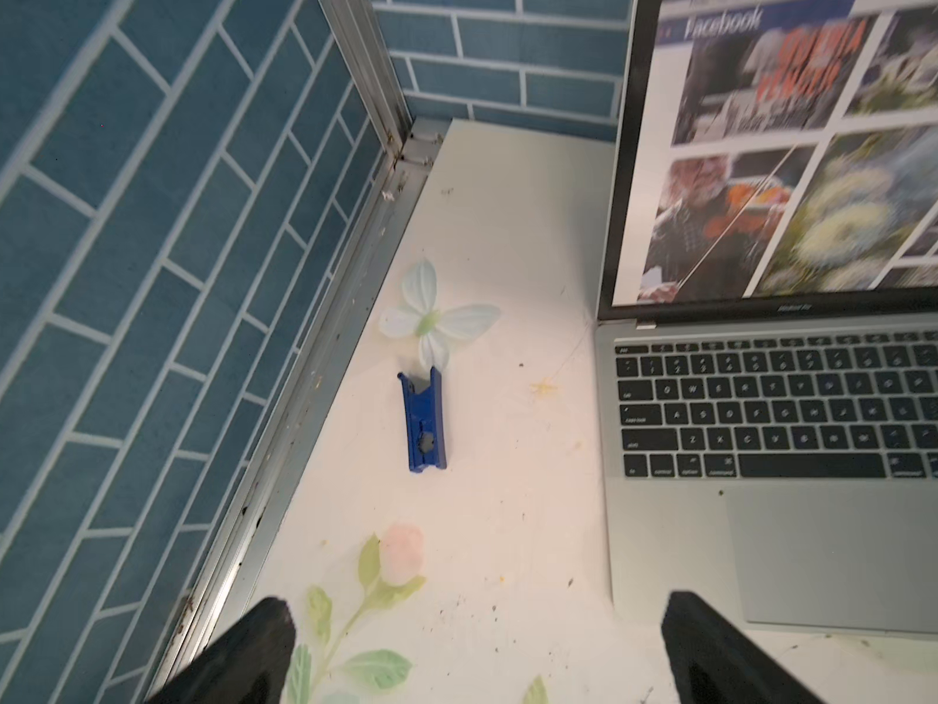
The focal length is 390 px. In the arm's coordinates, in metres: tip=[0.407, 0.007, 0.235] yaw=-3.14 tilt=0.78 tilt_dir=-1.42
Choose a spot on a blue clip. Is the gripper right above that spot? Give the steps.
Blue clip: pixel (422, 427)
Going straight down, the gripper lands at: (519, 535)
Offset right in the picture ≈ -0.079 m
Offset up in the picture ≈ 0.079 m
Picture right, in the arm's axes = (cos(yaw), sin(yaw)) = (cos(-3.14), sin(-3.14)) = (-1.000, -0.002)
Picture up, in the arm's axes = (-sin(yaw), cos(yaw)) = (0.002, -1.000)
Move = offset right * picture right + offset up * picture up = -0.079 * (-1.000, -0.002) + 0.079 * (0.002, -1.000) = (0.079, -0.079) m
Target = tip + move = (0.407, 0.007) + (0.079, -0.079) = (0.486, -0.072) m
Length of the move = sqrt(0.079^2 + (-0.079)^2) = 0.112 m
Lined up (within 0.02 m)? 0.112 >= 0.02, so no
